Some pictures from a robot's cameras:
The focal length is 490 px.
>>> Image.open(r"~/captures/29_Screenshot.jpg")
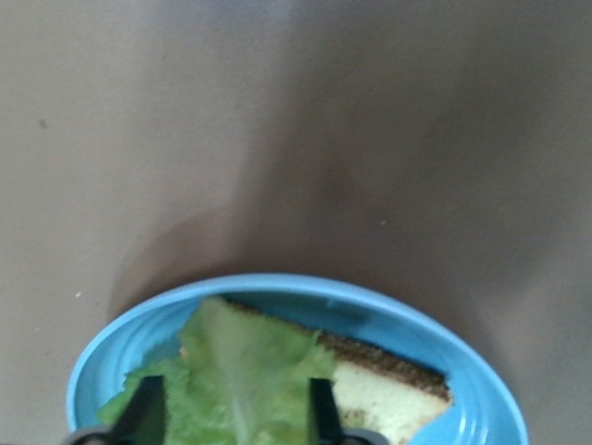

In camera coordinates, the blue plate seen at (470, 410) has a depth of 20.4 cm.
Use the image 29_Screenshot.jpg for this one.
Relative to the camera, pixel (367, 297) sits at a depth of 16.7 cm.
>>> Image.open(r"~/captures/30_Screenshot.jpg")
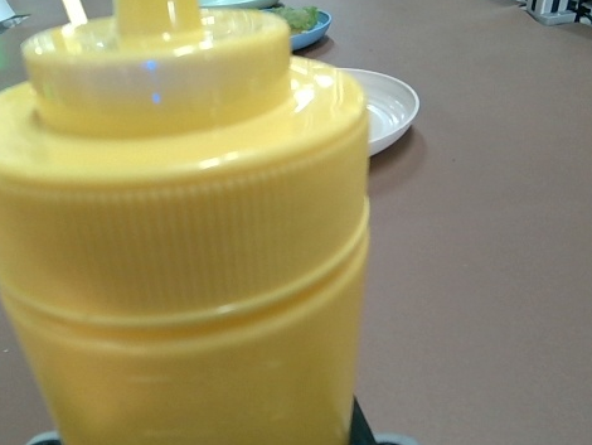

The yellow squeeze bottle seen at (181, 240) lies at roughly 5.6 cm from the camera.
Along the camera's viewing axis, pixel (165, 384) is 6.4 cm out.
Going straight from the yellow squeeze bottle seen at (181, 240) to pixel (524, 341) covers 22.3 cm.
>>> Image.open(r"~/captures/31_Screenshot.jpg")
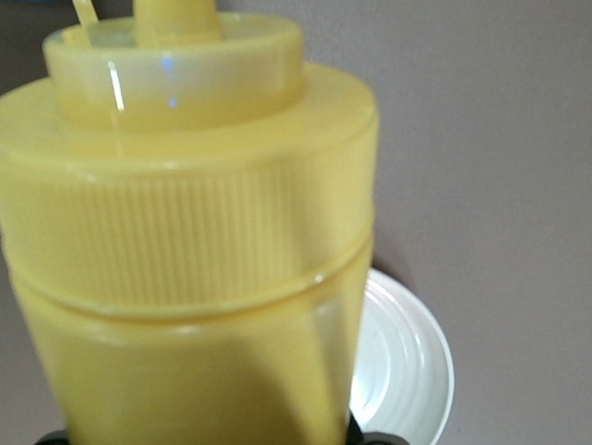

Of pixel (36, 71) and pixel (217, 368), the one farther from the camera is pixel (36, 71).
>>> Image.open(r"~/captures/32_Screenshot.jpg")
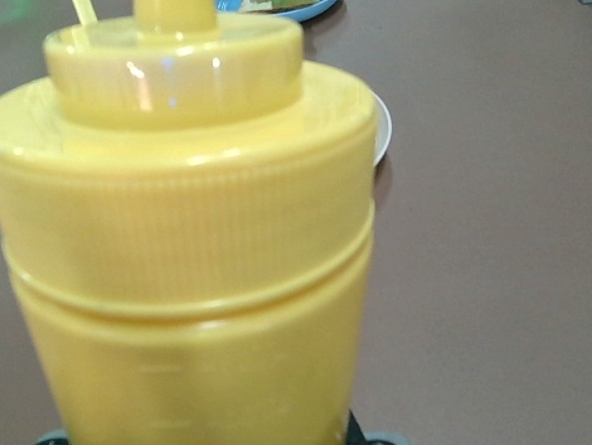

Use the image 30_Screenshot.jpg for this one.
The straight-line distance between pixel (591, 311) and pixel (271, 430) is 23.0 cm.
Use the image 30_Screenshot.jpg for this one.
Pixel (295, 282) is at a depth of 6.4 cm.
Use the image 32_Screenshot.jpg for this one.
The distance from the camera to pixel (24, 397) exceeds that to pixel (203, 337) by 24.4 cm.
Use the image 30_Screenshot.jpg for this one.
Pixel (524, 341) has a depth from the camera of 23.5 cm.
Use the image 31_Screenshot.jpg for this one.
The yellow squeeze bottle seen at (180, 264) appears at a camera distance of 7.7 cm.
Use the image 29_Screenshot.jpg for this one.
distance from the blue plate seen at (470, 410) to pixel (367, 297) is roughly 8.0 cm
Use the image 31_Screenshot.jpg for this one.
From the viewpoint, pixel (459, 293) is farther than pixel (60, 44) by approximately 22.0 cm.
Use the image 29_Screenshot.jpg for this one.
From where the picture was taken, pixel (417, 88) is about 15.3 cm away.
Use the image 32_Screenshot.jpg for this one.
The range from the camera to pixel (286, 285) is 6.9 cm.
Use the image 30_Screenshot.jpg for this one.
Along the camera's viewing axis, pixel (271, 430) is 7.5 cm out.
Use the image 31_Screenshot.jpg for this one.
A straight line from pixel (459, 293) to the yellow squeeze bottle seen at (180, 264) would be 25.7 cm long.
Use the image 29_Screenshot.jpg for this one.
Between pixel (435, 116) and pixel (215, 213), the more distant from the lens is pixel (215, 213).
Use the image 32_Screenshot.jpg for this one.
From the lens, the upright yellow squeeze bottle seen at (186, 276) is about 6.2 cm away.
